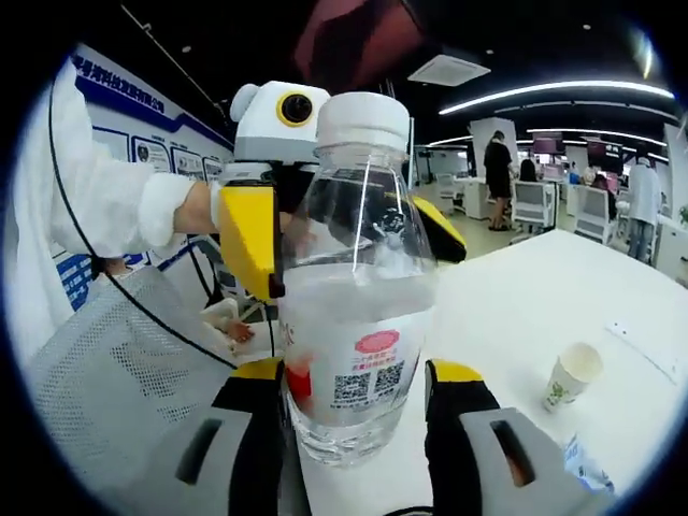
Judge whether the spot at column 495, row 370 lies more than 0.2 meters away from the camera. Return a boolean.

true

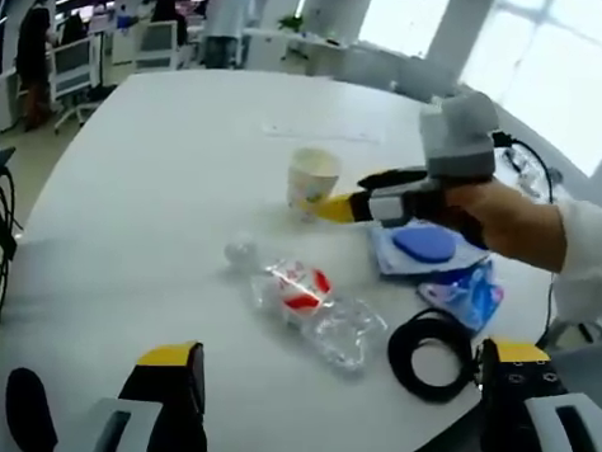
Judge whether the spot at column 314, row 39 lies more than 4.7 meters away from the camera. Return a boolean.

false

